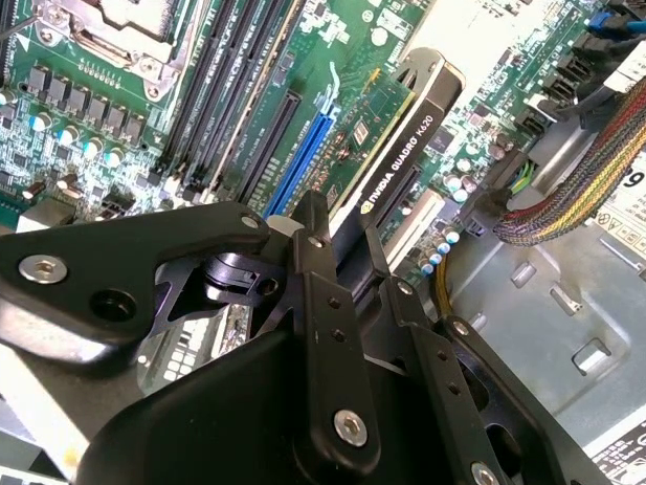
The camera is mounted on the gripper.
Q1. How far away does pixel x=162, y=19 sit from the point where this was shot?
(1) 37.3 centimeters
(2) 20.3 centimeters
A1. 2

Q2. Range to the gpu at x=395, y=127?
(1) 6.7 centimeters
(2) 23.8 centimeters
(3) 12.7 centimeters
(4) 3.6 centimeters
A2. 3

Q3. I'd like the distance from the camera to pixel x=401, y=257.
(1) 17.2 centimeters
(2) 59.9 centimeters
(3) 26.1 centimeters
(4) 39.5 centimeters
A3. 3

